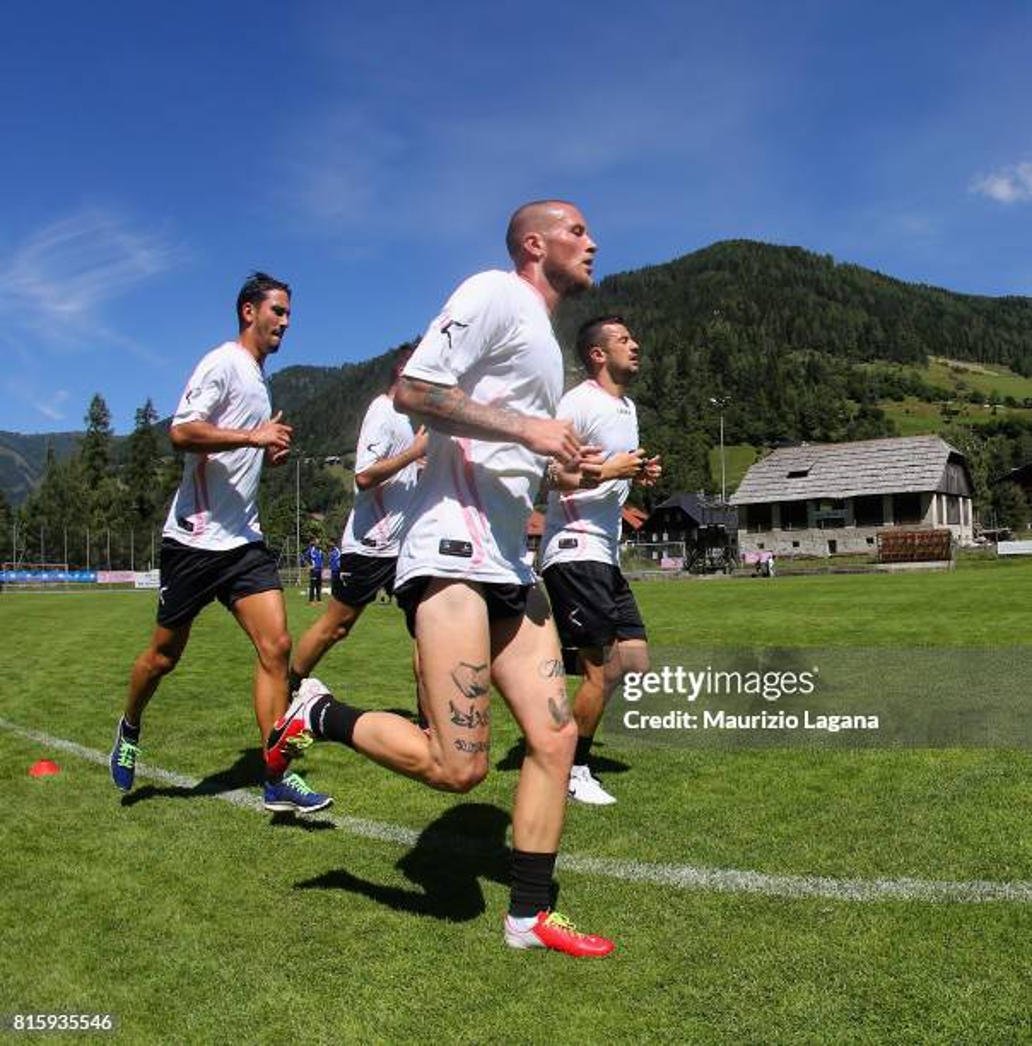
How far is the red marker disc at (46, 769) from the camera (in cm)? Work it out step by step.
Opposite edges: (28, 771), (59, 766)
Actual size ≈ 19.3 cm
Size in the image = √((59 − 28)² + (771 − 766)²) = 31 px
Focal length ≈ 950 px
Distance from the camera = focal length × actual size / size in the image = 950 × 19.3 / 31 = 591.5 cm
